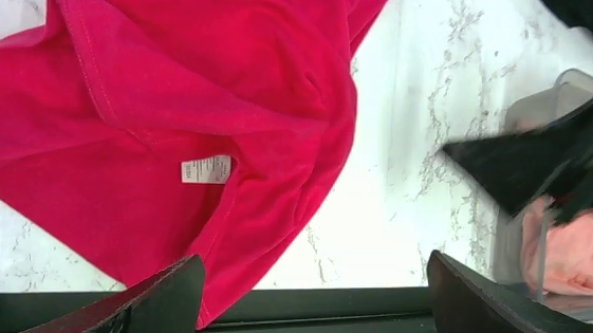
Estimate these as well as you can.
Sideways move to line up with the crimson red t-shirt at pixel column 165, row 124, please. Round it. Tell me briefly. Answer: Maybe 11 cm to the left.
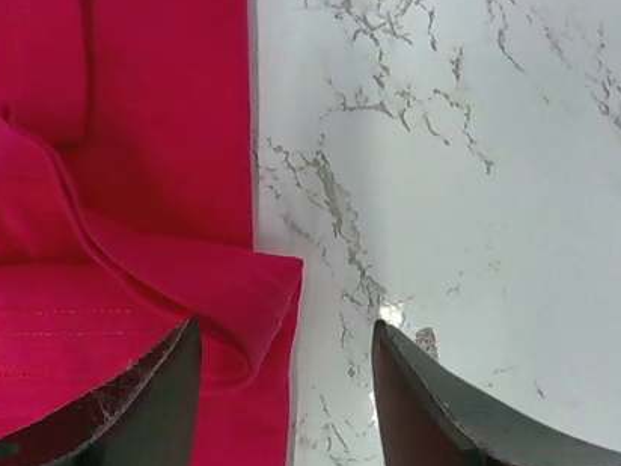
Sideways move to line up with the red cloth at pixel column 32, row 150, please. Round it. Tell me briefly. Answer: Maybe 7 cm to the left.
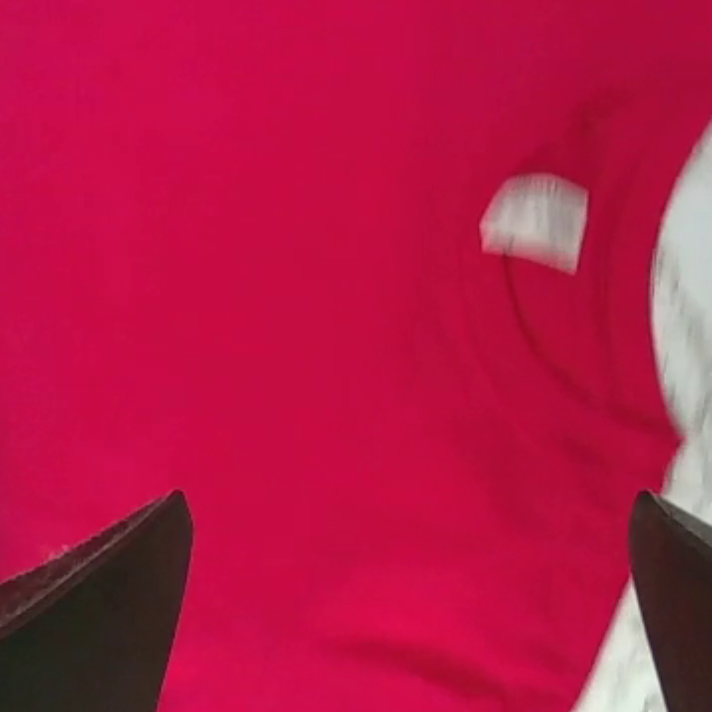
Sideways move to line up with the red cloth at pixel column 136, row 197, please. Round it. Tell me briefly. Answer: Maybe 14 cm to the left.
